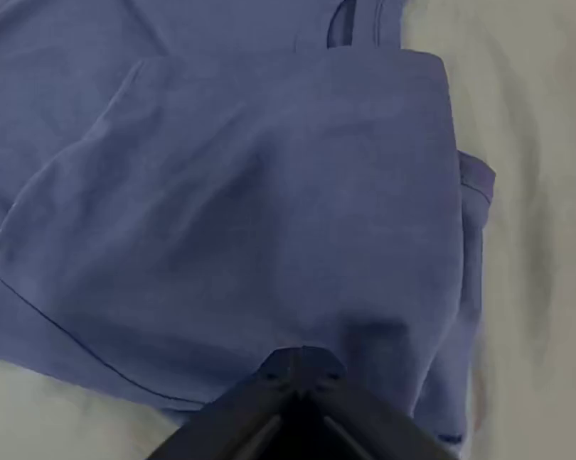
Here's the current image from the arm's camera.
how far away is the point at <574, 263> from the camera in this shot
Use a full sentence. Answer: In this image, the depth of the point at <574, 263> is roughly 14.8 cm.
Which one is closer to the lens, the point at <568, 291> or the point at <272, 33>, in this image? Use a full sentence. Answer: Checking the point at <568, 291> against the point at <272, 33>, the one with less depth is the point at <568, 291>.
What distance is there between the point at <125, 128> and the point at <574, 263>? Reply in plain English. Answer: Straight-line distance, the point at <125, 128> to the point at <574, 263>: 22.2 cm.
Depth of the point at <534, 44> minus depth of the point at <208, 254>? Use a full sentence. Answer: Subtracting the depth of the point at <208, 254> from that of the point at <534, 44> gives 3.1 cm.
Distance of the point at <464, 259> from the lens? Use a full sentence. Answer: The distance from the camera to the point at <464, 259> is 15.3 cm.
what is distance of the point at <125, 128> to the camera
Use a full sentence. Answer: The camera sees the point at <125, 128> at a depth of 18.9 cm.
